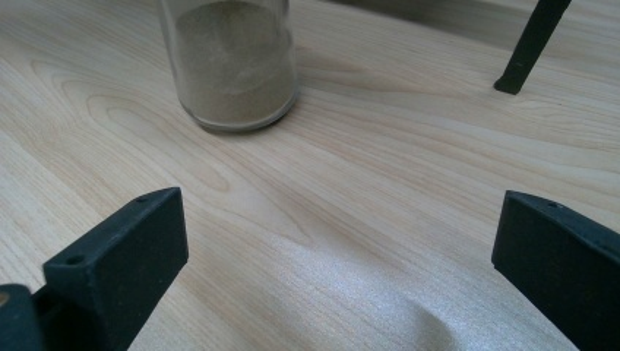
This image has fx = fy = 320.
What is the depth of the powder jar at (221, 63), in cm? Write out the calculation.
Physical size ≈ 6.4 cm
Edge pixels: (172, 69), (293, 56)
Size in pixels = √((293 − 172)² + (69 − 56)²) = 122 px
Distance from the camera = focal length × physical size ÷ size in pixels = 320 × 6.4 ÷ 122 = 16.8 cm
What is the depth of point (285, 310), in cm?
11.5
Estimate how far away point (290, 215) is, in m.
0.143
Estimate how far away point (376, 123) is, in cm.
18.4
